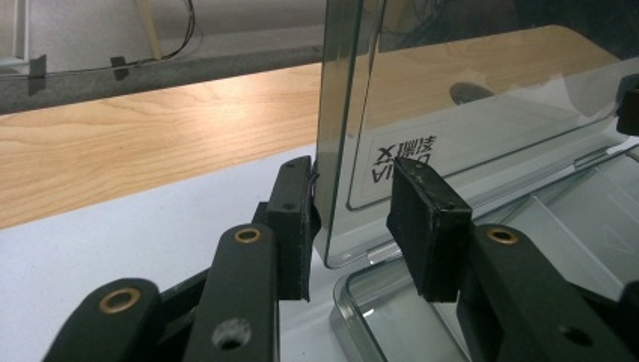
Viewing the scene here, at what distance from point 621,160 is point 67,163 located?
0.308m

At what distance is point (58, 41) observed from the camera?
128.4cm

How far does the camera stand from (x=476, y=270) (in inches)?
2.61

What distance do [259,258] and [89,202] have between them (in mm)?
157

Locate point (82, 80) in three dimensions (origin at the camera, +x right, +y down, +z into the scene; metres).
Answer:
(-0.860, -0.364, 1.175)

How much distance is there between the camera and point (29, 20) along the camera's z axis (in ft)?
4.375

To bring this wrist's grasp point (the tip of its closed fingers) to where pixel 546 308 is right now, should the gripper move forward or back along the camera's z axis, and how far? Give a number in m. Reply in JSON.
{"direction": "back", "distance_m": 0.060}

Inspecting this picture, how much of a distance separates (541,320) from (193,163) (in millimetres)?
191

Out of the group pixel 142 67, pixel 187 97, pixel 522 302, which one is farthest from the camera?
pixel 142 67

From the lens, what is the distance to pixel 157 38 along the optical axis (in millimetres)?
1316

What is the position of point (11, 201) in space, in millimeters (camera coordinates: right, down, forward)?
(-160, 10, 168)

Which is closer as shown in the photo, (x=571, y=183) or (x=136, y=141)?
(x=571, y=183)

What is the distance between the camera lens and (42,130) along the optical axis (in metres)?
0.198

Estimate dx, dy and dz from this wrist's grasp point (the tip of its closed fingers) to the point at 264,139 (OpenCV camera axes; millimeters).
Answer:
(-47, -30, 111)

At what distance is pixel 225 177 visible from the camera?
0.572 ft

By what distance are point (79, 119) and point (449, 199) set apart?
0.756ft

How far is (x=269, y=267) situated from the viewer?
0.062 metres

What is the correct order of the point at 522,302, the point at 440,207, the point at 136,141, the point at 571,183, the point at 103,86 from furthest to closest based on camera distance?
the point at 103,86 > the point at 136,141 > the point at 571,183 > the point at 440,207 > the point at 522,302

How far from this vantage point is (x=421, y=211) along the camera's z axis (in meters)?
0.078

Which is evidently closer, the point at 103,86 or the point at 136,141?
the point at 136,141

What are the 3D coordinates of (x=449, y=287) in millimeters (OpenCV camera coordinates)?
(31, 25, 78)

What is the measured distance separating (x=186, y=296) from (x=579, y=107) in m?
0.190

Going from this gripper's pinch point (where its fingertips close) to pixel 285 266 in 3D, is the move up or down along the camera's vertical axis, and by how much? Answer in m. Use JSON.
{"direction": "down", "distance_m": 0.018}

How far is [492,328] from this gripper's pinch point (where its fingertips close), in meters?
0.059

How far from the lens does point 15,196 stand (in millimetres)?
170

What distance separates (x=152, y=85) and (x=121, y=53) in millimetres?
246

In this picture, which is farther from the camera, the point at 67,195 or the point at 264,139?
the point at 264,139
